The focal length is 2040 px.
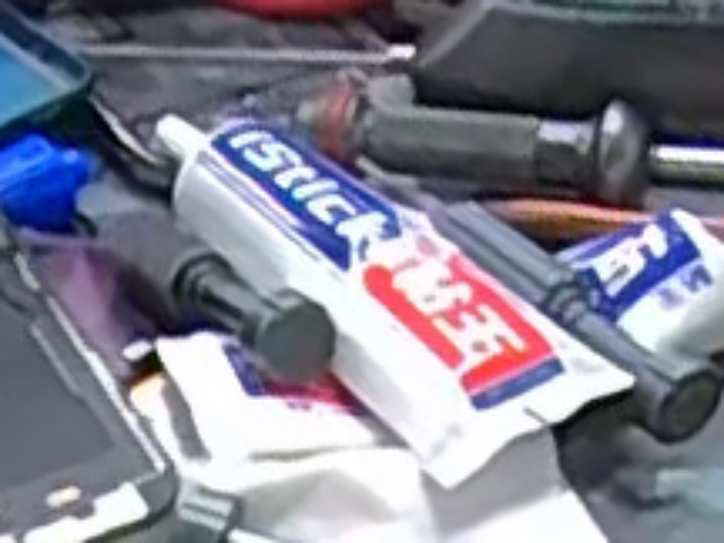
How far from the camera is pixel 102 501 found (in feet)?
1.174

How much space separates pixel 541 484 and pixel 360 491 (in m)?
0.035

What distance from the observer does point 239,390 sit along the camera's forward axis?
1.285ft

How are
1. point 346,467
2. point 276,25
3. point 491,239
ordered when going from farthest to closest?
point 276,25 > point 491,239 > point 346,467

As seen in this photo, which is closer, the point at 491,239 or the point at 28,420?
the point at 28,420

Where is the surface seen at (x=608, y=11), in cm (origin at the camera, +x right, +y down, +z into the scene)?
(5.7, -6.0, 47.0)

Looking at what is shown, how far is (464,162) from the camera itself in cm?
46.3

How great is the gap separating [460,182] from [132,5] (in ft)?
0.382

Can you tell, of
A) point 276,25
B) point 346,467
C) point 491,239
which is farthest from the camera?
point 276,25

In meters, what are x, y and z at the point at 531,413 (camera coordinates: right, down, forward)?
(0.031, 0.026, 0.378)

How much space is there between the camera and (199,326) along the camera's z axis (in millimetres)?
416

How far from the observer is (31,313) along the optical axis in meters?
0.402

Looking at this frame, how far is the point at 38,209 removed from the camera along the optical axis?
17.64 inches

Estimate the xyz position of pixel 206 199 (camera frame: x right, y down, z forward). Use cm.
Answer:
(-3.3, -1.5, 43.7)

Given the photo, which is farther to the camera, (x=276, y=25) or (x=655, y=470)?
(x=276, y=25)

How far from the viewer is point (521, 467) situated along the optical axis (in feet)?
1.237

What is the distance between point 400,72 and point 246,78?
0.039m

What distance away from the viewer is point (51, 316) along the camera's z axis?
1.310 ft

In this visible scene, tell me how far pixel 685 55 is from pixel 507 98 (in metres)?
0.042

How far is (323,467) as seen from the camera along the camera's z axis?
371mm

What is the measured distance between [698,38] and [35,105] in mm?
157

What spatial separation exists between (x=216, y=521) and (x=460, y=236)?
9.0 centimetres
